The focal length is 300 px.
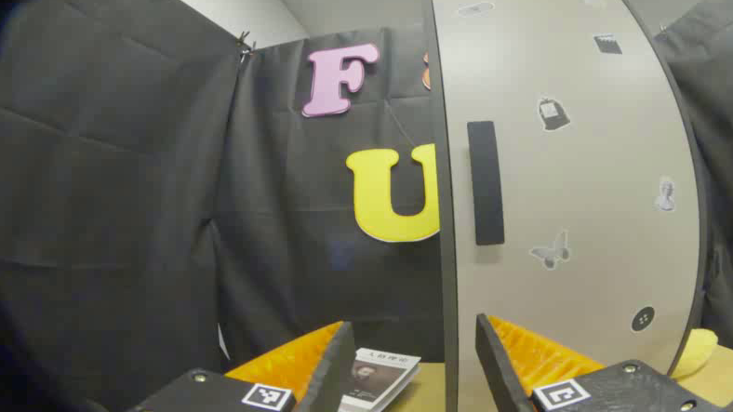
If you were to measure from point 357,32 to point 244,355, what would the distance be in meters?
1.501

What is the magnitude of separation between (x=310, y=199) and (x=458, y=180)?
68.8 centimetres

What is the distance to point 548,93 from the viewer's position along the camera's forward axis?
301mm

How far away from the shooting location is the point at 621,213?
26.6 cm

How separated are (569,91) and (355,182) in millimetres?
703

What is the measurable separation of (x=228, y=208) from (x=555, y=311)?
3.235ft

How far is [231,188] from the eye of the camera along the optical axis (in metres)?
0.971

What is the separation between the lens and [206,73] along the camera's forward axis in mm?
914

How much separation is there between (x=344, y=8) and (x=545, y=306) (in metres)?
2.537

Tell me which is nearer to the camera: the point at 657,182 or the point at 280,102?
the point at 657,182

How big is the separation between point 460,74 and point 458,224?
219mm

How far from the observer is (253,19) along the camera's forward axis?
56.74 inches

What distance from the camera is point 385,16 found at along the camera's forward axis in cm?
199.5

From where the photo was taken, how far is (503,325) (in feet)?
0.397

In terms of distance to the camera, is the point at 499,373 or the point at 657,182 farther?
the point at 657,182

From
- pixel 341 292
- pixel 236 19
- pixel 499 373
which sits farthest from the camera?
pixel 236 19

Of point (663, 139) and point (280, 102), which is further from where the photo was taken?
point (280, 102)

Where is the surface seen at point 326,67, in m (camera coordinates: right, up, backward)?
(-0.170, 0.584, -1.003)

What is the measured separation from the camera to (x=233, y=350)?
0.925m

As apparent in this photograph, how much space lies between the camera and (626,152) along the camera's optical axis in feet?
0.872

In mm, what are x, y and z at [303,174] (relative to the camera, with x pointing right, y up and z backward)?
(-210, 115, -968)

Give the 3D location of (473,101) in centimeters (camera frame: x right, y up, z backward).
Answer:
(13.1, 14.6, -32.9)

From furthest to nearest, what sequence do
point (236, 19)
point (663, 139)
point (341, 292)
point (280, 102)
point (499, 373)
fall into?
point (236, 19) > point (280, 102) > point (341, 292) > point (663, 139) > point (499, 373)
